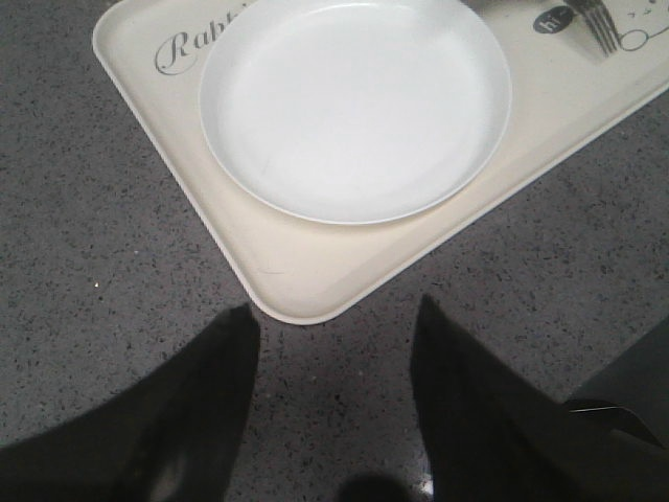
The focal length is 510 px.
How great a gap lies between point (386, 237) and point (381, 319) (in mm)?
46

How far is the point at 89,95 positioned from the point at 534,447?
1.162 ft

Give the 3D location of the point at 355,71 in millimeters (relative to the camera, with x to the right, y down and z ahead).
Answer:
(13, -101, 334)

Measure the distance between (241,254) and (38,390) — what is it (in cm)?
12.3

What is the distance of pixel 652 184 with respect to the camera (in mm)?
289

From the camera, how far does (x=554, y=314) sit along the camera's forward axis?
263mm

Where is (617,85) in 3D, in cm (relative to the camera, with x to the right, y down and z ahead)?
(17.3, -8.7, 31.7)

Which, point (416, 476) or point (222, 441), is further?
point (416, 476)

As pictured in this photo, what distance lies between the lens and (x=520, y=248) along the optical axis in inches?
10.96

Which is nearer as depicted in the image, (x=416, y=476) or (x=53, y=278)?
(x=416, y=476)

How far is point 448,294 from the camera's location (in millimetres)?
270

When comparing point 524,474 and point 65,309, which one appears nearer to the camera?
point 524,474

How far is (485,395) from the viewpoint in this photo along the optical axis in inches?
3.24

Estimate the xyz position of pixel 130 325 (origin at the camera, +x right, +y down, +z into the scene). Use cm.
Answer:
(-10.9, 5.2, 27.5)

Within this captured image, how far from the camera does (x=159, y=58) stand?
0.352 meters

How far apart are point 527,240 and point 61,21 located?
35.4 centimetres

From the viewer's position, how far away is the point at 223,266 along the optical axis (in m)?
0.286

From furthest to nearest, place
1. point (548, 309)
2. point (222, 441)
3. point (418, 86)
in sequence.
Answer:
point (418, 86), point (548, 309), point (222, 441)

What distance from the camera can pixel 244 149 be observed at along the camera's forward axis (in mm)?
312

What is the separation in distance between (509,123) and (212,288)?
20.0 centimetres

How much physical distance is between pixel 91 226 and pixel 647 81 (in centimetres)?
34.6

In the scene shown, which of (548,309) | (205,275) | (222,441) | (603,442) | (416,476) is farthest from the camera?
(205,275)

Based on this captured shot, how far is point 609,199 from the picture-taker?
0.940 feet
